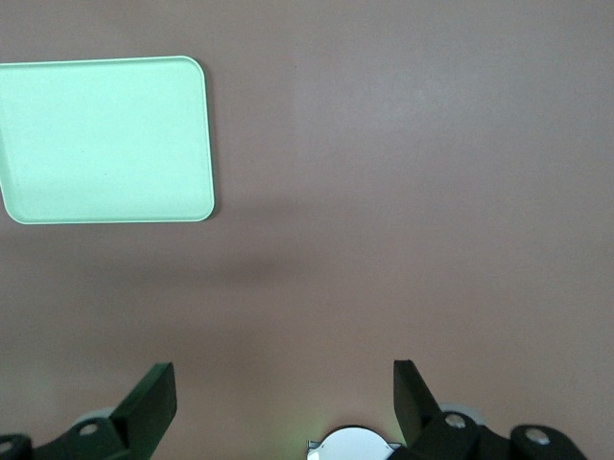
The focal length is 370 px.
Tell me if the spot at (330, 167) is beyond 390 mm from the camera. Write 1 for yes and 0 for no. 1
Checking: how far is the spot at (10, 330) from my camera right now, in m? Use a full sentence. The spot at (10, 330) is at a depth of 0.718 m.
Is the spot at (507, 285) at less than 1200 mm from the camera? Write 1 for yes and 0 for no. 1
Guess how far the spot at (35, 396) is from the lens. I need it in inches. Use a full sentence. The range from the camera to the spot at (35, 396) is 29.5 in.
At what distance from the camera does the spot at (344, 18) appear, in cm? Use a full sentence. From the viewpoint of this photo, the spot at (344, 18) is 55.6 cm away.
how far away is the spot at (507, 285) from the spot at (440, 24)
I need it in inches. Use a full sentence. The distance separating the spot at (440, 24) and the spot at (507, 285) is roughly 17.1 in.
